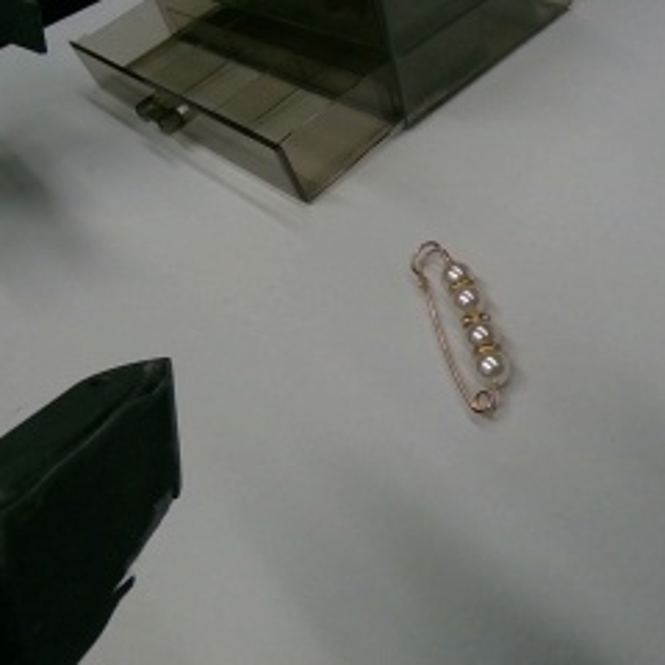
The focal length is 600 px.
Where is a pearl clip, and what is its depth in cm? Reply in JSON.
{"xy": [491, 364], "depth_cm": 18.5}
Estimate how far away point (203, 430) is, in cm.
20.3
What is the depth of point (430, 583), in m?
0.155
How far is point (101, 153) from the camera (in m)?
0.343
